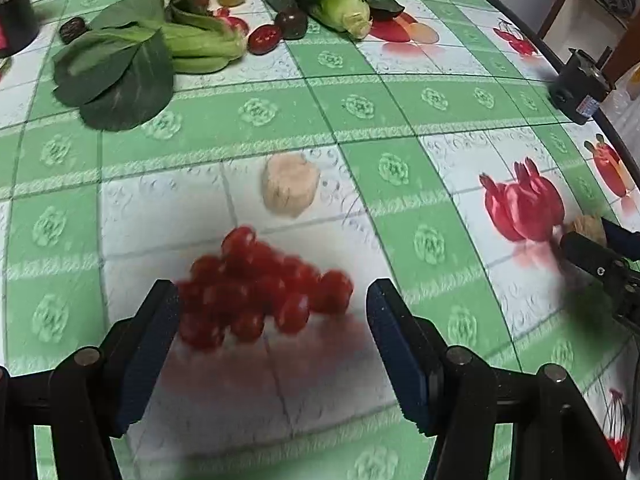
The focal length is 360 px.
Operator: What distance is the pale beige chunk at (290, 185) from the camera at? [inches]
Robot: Maybe 6.6 in.
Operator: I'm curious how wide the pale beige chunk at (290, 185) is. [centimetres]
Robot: I'd put it at 2.7 cm.
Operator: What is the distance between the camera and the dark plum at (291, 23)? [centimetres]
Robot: 25.1 cm, roughly.
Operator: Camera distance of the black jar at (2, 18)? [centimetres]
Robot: 20.6 cm or so.
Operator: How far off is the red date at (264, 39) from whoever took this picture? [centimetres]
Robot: The camera is 23.8 cm from the red date at (264, 39).
